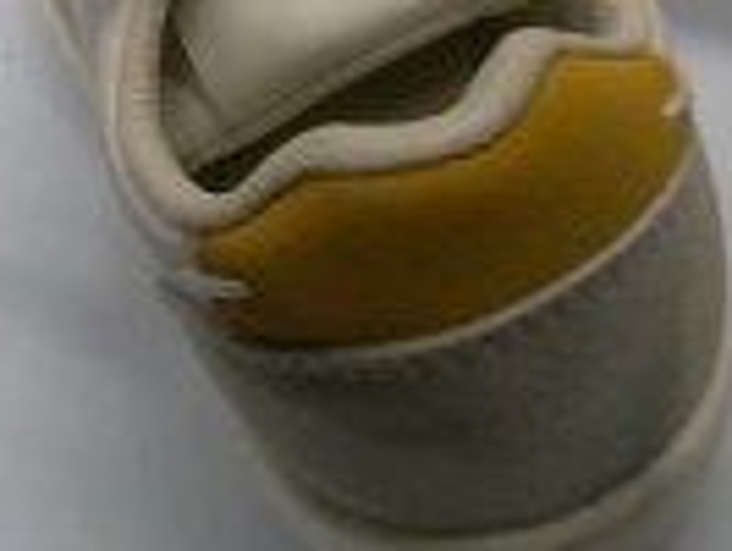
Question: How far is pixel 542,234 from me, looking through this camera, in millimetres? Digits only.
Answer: 105

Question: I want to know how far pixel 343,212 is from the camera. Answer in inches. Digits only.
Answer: 4.0

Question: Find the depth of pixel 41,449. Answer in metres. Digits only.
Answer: 0.168

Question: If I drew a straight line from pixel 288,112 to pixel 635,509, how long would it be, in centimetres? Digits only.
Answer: 5.7

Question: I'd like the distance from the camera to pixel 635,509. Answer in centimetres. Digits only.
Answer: 13.2

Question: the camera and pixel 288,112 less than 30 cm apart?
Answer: yes

